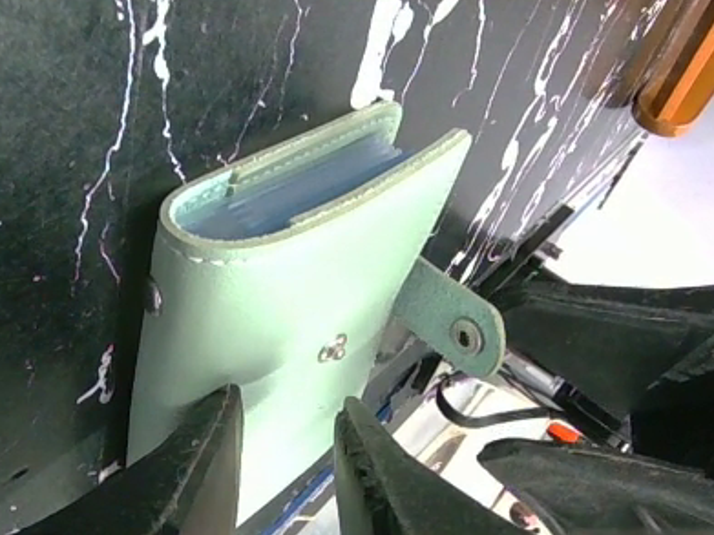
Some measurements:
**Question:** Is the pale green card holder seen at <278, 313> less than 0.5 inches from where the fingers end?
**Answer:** Nope

